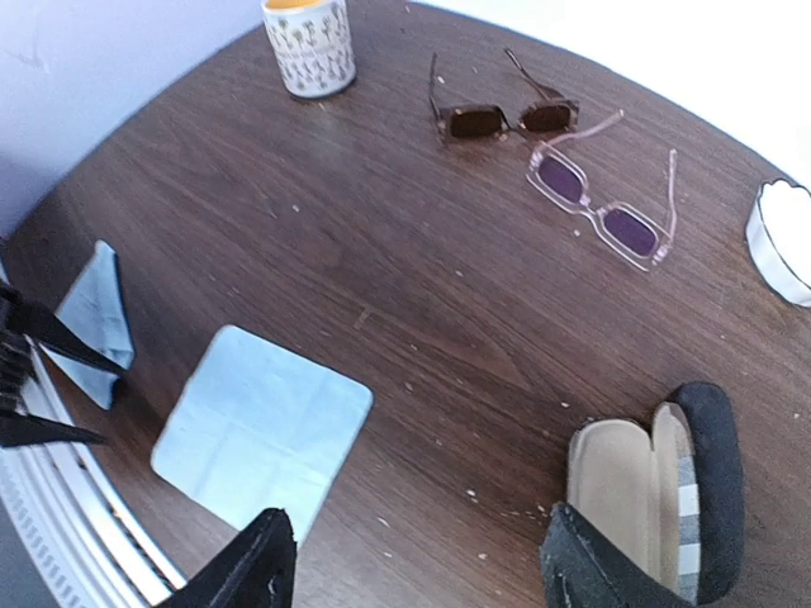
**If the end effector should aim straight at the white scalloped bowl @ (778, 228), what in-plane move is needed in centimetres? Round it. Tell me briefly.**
That's 35 cm to the right and 3 cm up.

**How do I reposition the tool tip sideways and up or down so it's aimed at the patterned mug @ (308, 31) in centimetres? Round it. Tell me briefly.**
The offset is 11 cm to the left and 19 cm up.

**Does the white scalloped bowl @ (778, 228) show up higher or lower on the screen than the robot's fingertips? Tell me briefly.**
The white scalloped bowl @ (778, 228) is higher in the image.

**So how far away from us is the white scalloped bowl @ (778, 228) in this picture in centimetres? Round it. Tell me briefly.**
Close to 30 cm.

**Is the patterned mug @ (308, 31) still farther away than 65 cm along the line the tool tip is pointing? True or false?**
False.

